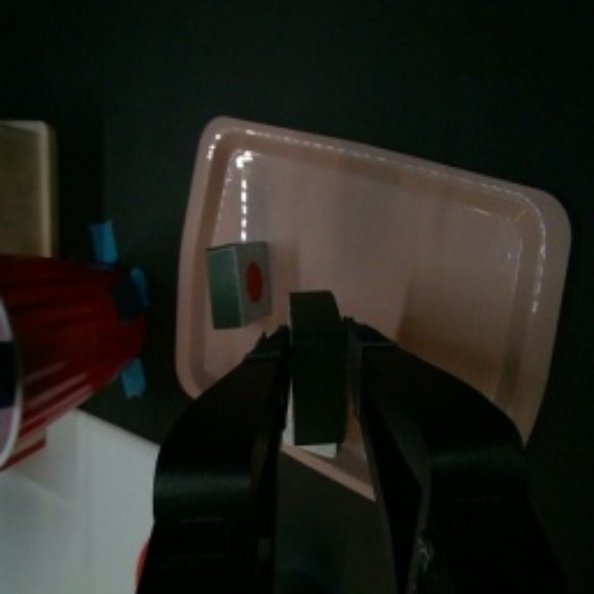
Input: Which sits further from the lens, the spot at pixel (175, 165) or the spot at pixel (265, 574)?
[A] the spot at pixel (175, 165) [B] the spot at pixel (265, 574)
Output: [A]
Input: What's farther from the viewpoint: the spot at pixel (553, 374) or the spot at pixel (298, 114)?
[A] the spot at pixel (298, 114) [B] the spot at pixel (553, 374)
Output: [A]
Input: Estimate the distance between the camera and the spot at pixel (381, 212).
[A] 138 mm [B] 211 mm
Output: [B]
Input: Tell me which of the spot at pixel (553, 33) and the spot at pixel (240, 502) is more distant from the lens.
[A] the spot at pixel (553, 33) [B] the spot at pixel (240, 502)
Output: [A]
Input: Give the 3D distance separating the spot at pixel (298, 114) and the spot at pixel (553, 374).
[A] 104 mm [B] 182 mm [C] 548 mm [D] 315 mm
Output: [B]
